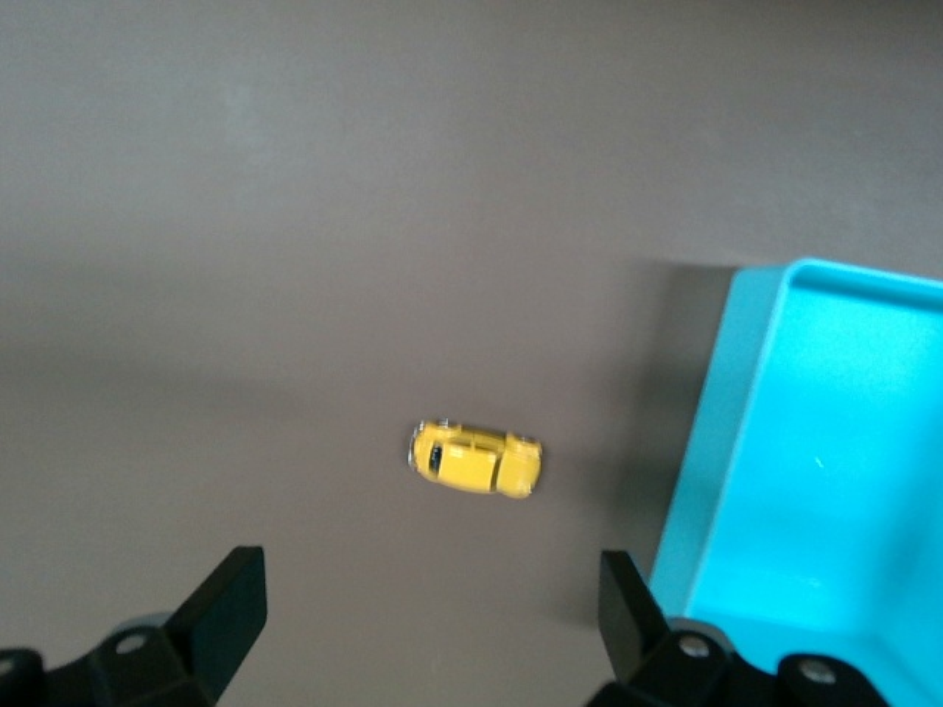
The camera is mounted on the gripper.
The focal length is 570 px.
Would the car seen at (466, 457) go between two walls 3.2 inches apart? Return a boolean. true
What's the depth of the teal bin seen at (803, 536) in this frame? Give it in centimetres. 49.3 centimetres
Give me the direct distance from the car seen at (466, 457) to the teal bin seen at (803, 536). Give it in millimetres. 307 millimetres
